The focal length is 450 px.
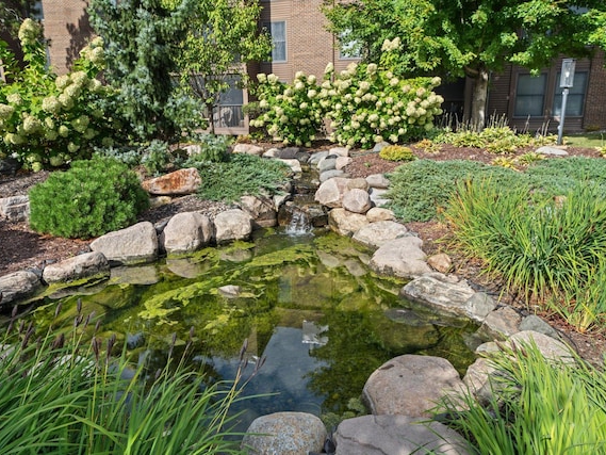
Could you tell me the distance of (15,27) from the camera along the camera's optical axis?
17.0m

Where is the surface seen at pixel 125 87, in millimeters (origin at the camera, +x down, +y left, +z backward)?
(-2807, 3581, -8920)

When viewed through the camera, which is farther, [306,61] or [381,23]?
[306,61]

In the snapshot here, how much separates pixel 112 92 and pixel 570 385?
9.46 m

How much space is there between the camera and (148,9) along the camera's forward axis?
28.4 feet

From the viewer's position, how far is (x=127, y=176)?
7.26m

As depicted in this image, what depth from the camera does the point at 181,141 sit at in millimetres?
9880

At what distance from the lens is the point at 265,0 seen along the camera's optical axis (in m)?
18.1

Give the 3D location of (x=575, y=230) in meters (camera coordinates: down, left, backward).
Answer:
(0.03, -2.75, -4.59)

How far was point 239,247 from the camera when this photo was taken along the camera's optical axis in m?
7.44

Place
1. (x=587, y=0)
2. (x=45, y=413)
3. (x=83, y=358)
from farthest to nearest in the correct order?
(x=587, y=0), (x=83, y=358), (x=45, y=413)

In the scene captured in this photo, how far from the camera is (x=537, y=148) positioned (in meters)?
10.5

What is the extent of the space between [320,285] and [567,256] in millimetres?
2924

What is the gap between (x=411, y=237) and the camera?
6762 millimetres

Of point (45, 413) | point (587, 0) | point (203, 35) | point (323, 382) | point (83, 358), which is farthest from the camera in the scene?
point (203, 35)

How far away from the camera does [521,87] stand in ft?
57.1

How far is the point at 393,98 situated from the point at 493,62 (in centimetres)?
316

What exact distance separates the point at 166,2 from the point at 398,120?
6.32 metres

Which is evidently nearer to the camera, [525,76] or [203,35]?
[203,35]

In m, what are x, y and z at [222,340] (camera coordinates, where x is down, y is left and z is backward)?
(1.19, 0.86, -4.70)

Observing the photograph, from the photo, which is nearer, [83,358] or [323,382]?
[83,358]

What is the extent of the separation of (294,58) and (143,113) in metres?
10.8

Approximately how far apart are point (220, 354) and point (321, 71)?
15746 millimetres
